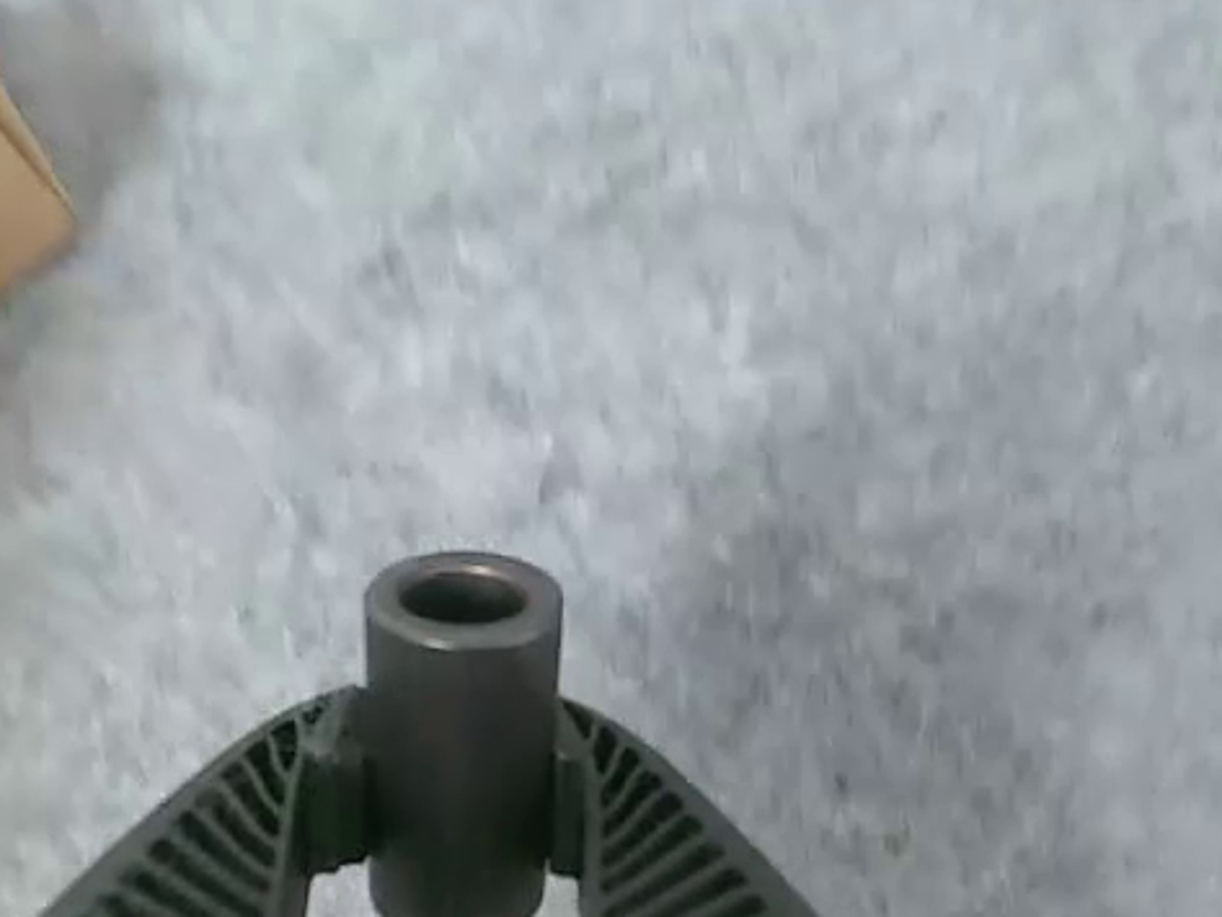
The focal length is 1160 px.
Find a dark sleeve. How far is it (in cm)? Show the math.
Position in the image: (463, 734)
Edge pixels: (351, 740), (555, 755)
Apparent size = √((555 − 351)² + (755 − 740)²) = 205 px
Real size ≈ 2.1 cm
Depth = focal length × real size / apparent size = 1160 × 2.1 / 205 = 11.9 cm
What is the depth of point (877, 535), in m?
0.233
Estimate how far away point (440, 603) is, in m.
0.127
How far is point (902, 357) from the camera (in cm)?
24.6
